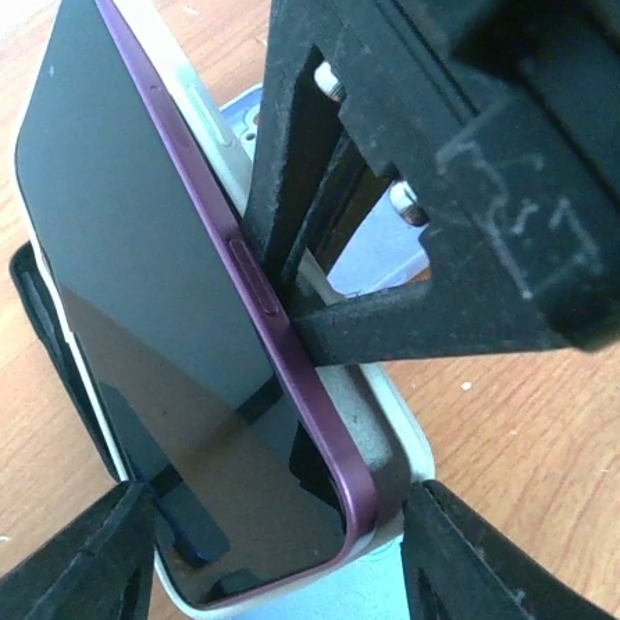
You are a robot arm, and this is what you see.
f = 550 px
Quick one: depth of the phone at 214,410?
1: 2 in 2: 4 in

2

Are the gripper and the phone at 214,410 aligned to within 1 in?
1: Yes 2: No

1

